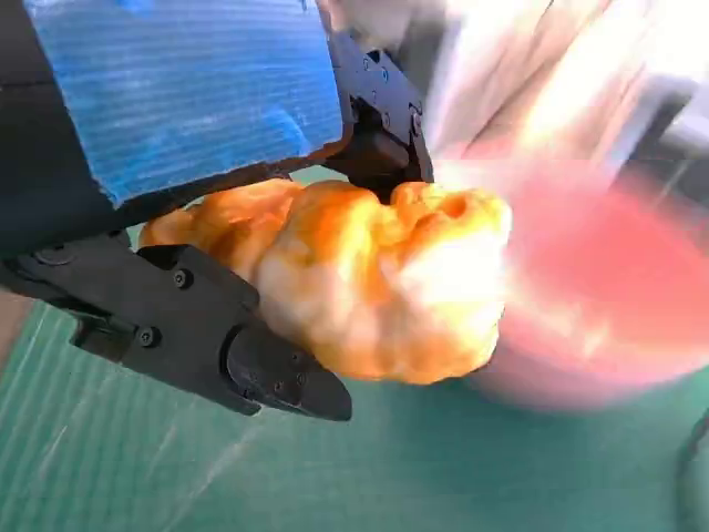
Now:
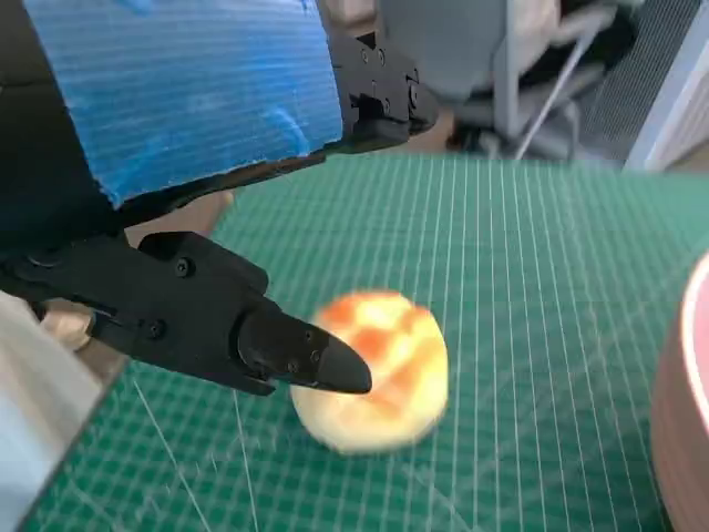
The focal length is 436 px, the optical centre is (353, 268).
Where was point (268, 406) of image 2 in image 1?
hidden
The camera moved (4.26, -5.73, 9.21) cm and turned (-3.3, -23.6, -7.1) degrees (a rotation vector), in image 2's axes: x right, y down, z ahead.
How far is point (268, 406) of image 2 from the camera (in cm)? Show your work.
Same point in image 1: hidden, so can't triangulate
Estimated depth ≈ 20.1 cm
